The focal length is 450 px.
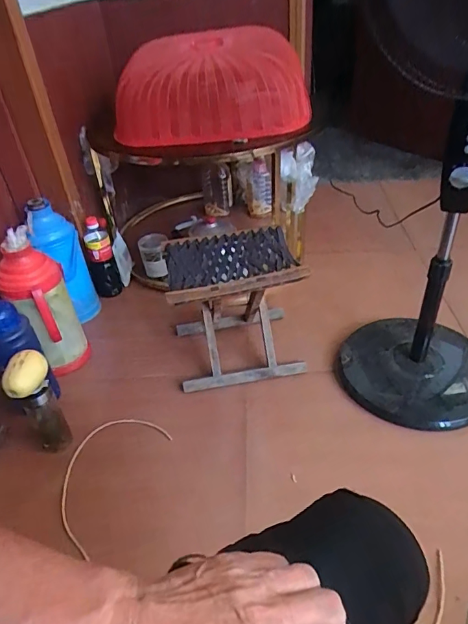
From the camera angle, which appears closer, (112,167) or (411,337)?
(411,337)

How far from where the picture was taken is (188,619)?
10.63 inches

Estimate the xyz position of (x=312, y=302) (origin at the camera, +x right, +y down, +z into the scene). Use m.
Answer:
(0.256, -0.031, 1.461)

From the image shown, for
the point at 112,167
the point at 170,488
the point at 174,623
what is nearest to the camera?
the point at 174,623

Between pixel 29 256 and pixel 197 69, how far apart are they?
0.714 m

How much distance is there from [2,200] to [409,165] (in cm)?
186.7

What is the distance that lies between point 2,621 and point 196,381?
33.85 inches

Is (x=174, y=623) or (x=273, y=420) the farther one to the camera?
(x=273, y=420)

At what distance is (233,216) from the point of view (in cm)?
180.0

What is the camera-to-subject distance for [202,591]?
283 mm

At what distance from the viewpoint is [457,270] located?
130.2 cm

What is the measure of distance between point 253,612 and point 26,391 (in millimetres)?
715

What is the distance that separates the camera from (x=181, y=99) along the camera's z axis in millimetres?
1418

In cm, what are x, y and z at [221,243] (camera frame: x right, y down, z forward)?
(-3.1, -16.5, 108.6)

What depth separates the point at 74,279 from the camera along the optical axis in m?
1.227

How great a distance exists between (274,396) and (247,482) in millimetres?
220

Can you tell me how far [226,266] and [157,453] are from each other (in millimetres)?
450

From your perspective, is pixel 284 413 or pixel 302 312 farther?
pixel 302 312

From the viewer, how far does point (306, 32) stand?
5.916 ft

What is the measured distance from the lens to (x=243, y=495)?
2.976 feet

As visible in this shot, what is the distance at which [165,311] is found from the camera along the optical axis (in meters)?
1.309

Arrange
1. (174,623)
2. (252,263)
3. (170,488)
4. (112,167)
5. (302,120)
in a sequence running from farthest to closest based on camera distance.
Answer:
(112,167)
(302,120)
(252,263)
(170,488)
(174,623)

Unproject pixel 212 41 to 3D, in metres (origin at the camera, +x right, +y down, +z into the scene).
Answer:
(-0.060, -0.772, 1.282)
